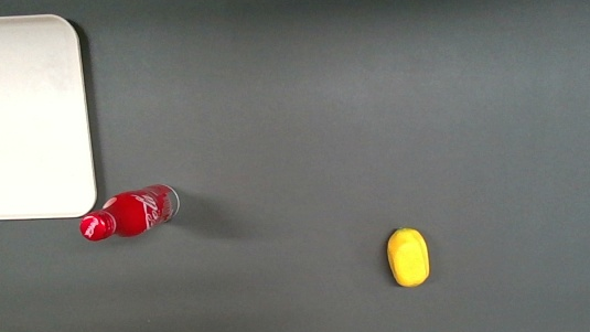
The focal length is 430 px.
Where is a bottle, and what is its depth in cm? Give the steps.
Position in the image: (130, 213)
Endpoints: (119, 193), (138, 234)
Size in the image = √((138 - 119)² + (234 - 193)²) = 45 px
Real size ≈ 5.0 cm
Depth = focal length × real size / size in the image = 430 × 5.0 / 45 = 47.8 cm
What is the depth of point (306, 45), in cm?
54.9
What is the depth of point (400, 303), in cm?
60.3
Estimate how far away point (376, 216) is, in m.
0.583
